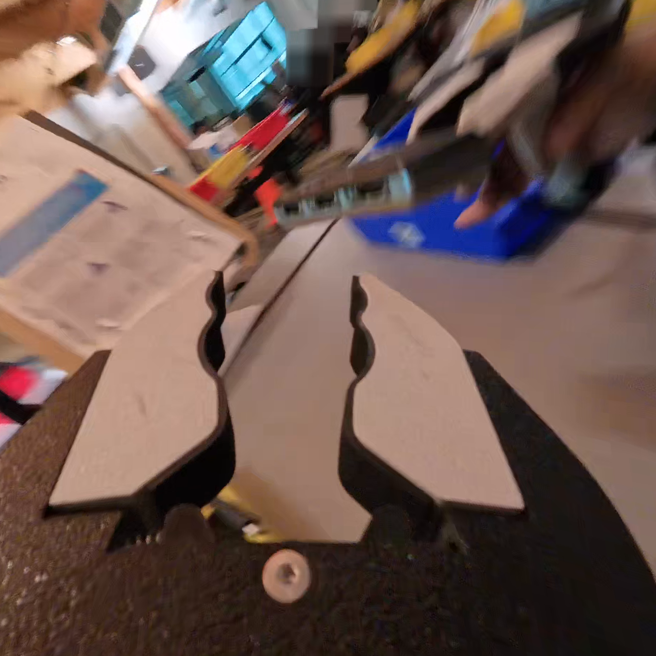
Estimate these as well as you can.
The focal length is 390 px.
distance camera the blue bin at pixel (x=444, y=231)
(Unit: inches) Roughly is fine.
17 inches
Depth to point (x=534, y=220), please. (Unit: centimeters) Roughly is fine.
38 centimeters
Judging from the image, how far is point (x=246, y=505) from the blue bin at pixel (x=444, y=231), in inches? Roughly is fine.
13 inches
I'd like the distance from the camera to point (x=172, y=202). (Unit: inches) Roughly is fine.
24 inches
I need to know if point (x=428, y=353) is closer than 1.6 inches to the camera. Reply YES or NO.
NO
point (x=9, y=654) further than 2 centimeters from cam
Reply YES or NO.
YES
